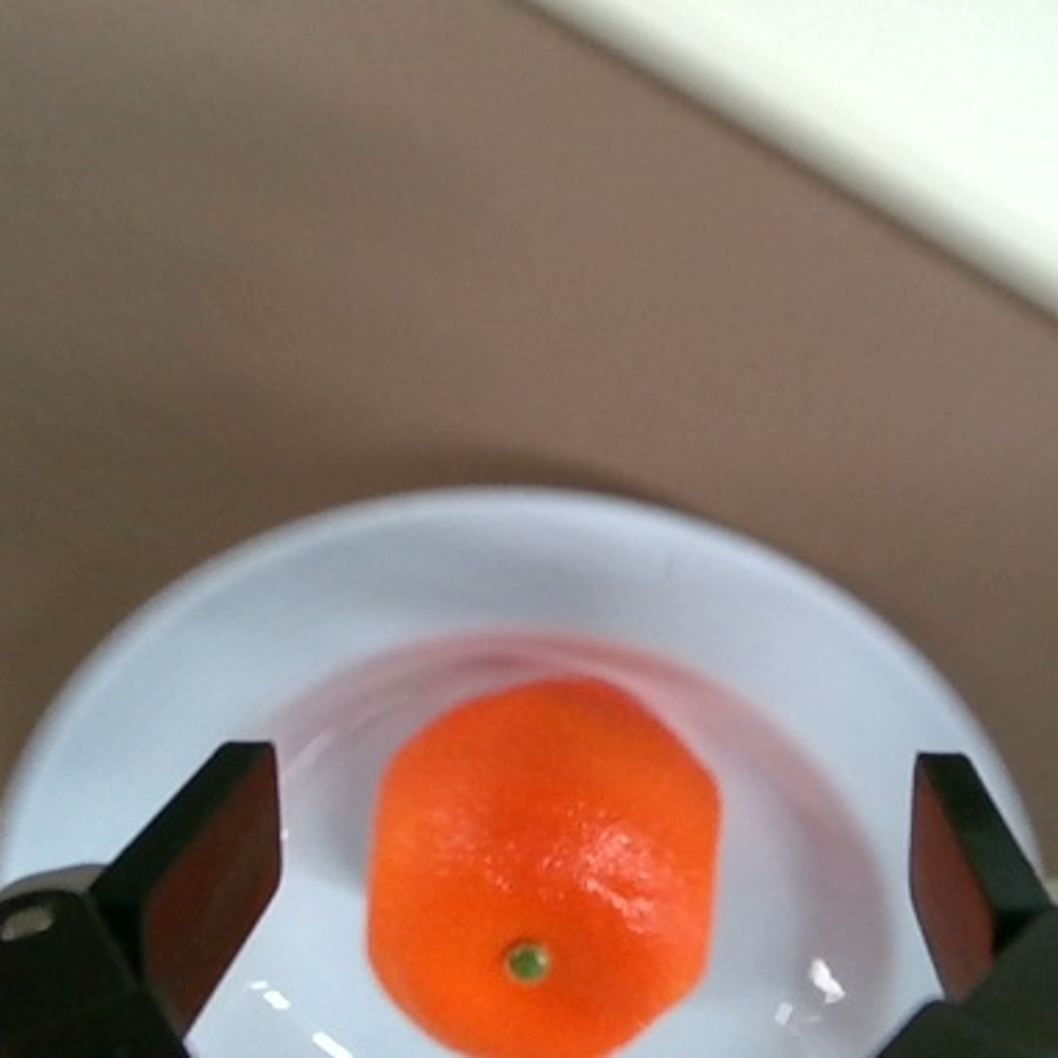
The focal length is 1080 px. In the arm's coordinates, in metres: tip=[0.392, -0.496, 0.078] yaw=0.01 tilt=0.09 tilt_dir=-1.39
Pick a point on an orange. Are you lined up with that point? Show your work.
Orange: pixel (544, 865)
Where the gripper would land: (610, 650)
Gap right in the image ≈ -0.012 m
Gap up in the image ≈ -0.026 m
Image right, in the arm's axes = (cos(yaw), sin(yaw)) = (cos(0.01), sin(0.01)) = (1.000, 0.010)
Image up, in the arm's axes = (-sin(yaw), cos(yaw)) = (-0.010, 1.000)
Move = gap right × image right + gap up × image up = -0.012 × (1.000, 0.010) + (-0.026) × (-0.010, 1.000) = (-0.012, -0.026) m
Goal = tip + move = (0.392, -0.496) + (-0.012, -0.026) = (0.380, -0.522) m
Length of the move = √((-0.012)² + (-0.026)²) = 0.029 m
Lined up (within 0.02 m)? 0.029 ≥ 0.02, so no
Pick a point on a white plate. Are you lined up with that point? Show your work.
White plate: pixel (685, 585)
Where the gripper would land: (610, 650)
Gap right in the image ≈ 0.016 m
Gap up in the image ≈ 0.016 m
Image right, in the arm's axes = (cos(yaw), sin(yaw)) = (cos(0.01), sin(0.01)) = (1.000, 0.010)
Image up, in the arm's axes = (-sin(yaw), cos(yaw)) = (-0.010, 1.000)
Move = gap right × image right + gap up × image up = 0.016 × (1.000, 0.010) + 0.016 × (-0.010, 1.000) = (0.016, 0.016) m
Goal = tip + move = (0.392, -0.496) + (0.016, 0.016) = (0.408, -0.480) m
Length of the move = √(0.016² + 0.016²) = 0.023 m
Lined up (within 0.02 m)? 0.023 ≥ 0.02, so no
